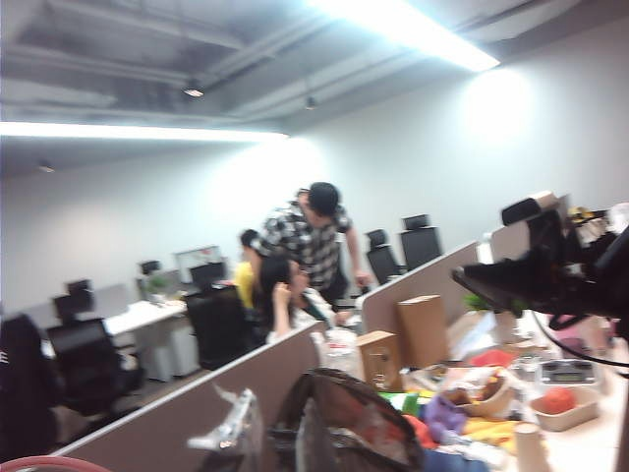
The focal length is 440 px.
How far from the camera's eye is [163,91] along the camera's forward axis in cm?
500.8

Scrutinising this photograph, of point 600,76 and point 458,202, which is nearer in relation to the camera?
point 600,76

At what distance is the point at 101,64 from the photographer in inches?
162.76

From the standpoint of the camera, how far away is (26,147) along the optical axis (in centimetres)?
532.6

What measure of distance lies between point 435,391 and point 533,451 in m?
0.341

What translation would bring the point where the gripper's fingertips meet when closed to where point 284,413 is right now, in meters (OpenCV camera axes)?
(-0.062, 0.289, 0.736)

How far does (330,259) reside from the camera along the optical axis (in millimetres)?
2763

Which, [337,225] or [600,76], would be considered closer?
[337,225]

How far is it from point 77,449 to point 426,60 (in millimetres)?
5480

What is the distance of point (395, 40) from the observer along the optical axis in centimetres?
476.0

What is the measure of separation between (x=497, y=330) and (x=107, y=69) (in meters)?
4.192

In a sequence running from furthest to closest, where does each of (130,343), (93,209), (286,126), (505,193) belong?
(286,126) > (93,209) > (505,193) > (130,343)

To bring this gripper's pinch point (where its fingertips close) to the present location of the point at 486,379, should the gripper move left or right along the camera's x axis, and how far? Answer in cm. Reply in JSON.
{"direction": "right", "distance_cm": 45.3}

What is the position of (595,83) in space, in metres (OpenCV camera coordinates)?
(2.711, -1.536, 4.460)

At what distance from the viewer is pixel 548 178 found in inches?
188.71

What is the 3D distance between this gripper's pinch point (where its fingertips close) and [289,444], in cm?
72.3

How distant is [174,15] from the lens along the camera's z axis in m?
3.727

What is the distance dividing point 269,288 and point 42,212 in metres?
4.307

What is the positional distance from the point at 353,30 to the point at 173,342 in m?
3.570

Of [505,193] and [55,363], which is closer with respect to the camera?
[55,363]

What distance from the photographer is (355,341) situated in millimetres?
1312

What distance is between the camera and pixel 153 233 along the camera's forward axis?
5837 millimetres

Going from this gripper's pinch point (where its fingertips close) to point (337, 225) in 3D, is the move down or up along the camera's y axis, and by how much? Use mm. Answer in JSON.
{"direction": "up", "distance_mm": 110}

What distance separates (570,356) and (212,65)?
4406mm

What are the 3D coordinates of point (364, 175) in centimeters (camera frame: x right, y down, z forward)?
(54.9, -82.2, 592.5)

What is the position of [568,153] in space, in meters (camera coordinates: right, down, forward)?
(2.553, -0.867, 4.664)

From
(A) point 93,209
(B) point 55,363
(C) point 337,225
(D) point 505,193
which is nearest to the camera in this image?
(C) point 337,225
